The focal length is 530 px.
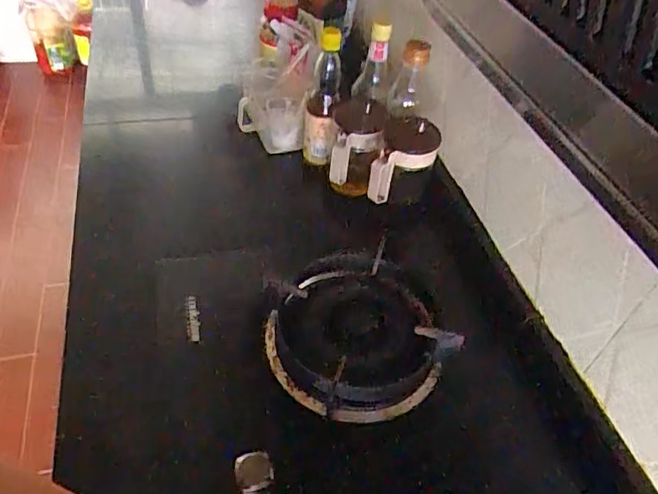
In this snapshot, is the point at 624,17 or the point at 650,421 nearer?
the point at 650,421

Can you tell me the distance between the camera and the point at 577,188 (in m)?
0.58

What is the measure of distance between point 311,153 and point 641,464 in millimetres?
653

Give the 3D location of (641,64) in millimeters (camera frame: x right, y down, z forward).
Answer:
(451, -264, 769)

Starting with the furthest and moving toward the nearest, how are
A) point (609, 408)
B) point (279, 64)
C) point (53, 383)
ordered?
point (53, 383), point (279, 64), point (609, 408)

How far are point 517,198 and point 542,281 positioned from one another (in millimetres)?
117

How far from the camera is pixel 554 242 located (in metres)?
0.65

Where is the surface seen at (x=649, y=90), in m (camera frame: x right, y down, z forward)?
(0.476, -0.233, 0.792)

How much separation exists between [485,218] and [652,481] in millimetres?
391

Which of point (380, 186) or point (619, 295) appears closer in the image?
point (619, 295)

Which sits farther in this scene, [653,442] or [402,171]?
[402,171]

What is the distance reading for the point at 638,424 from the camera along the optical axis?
0.55 m

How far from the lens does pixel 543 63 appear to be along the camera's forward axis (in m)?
0.78

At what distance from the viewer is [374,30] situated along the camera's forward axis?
83.6cm

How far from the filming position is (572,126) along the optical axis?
84.7 cm

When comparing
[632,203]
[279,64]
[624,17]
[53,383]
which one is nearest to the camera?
[624,17]

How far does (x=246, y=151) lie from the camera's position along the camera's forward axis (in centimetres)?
108.3

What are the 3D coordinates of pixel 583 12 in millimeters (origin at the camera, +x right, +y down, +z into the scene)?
(338, -312, 708)

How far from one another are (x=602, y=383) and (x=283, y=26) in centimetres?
87.5

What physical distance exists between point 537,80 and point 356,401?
547 millimetres

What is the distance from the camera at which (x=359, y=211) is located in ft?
3.02

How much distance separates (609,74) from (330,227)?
49.5 centimetres

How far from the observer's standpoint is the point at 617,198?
0.90m
